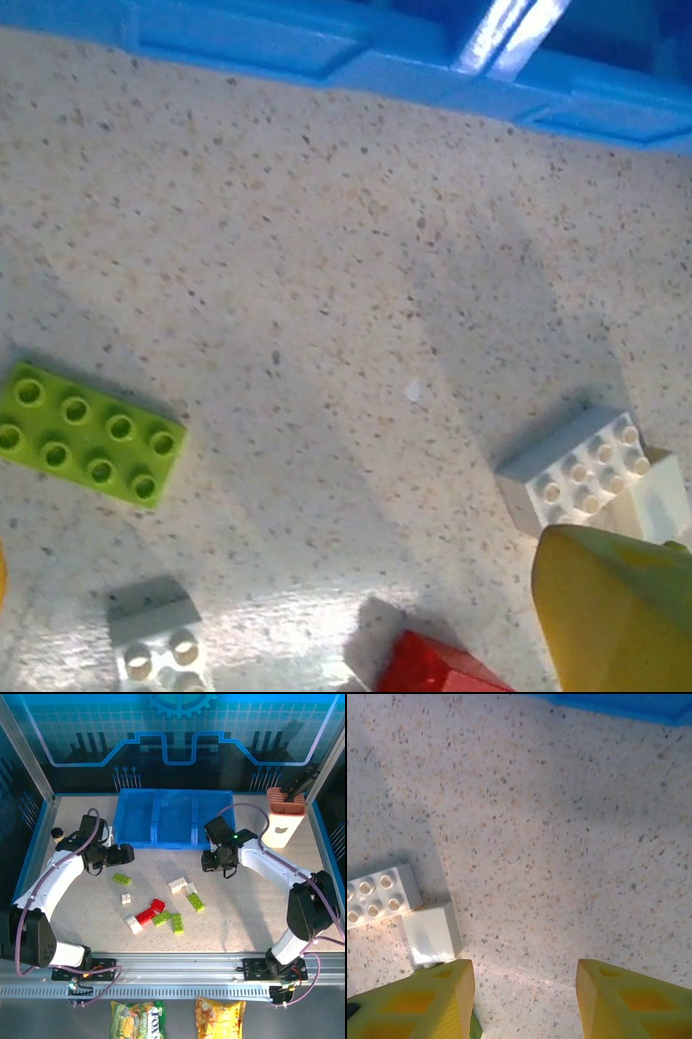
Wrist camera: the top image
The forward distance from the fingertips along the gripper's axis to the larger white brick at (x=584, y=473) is 14 cm.
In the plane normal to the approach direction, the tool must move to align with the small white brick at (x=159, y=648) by 4 cm left and 12 cm down.
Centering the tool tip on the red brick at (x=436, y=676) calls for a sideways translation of 7 cm right.
